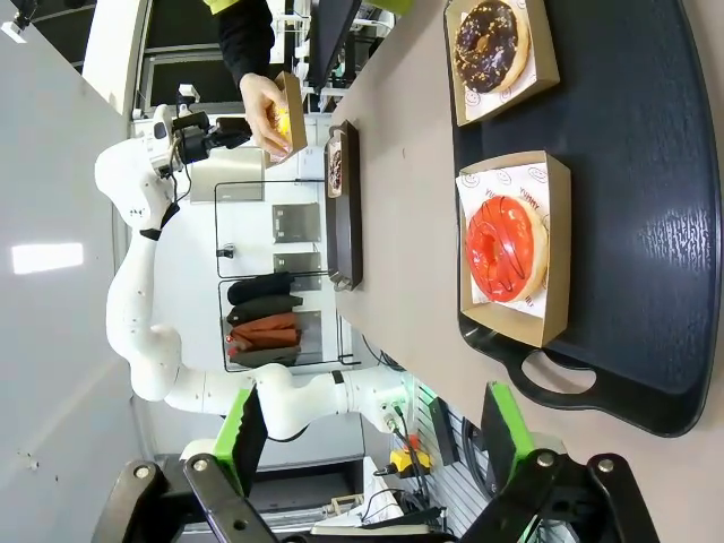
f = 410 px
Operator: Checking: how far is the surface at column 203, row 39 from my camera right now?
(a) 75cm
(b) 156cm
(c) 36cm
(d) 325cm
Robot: d
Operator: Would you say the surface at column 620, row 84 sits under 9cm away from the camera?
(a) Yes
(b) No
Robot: b
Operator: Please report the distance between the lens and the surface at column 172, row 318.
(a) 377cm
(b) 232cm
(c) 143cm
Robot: a
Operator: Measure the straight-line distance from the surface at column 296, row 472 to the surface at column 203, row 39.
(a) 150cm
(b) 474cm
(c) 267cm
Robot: b
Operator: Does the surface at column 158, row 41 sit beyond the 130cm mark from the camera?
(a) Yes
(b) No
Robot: a
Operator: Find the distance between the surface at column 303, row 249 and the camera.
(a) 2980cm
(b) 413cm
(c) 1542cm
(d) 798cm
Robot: b
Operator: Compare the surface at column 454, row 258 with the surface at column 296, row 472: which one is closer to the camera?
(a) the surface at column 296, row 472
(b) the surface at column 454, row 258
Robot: b
